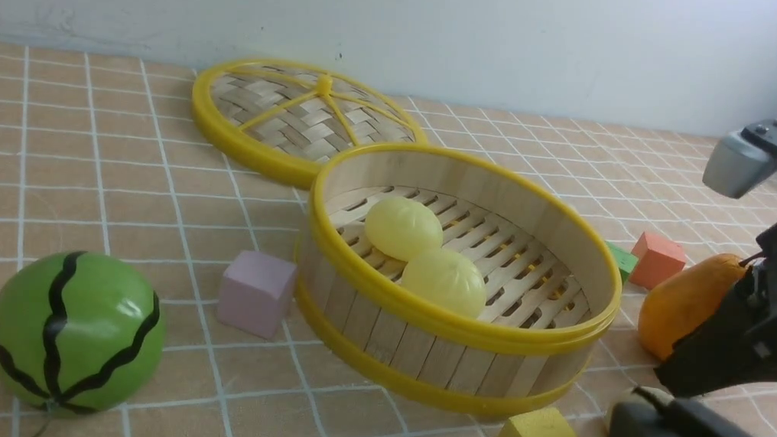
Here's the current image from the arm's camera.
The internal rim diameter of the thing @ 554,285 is 8.3 in.
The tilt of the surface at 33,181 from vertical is 90 deg.
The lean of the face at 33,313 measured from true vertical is 50 deg.
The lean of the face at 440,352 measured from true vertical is 1 deg.
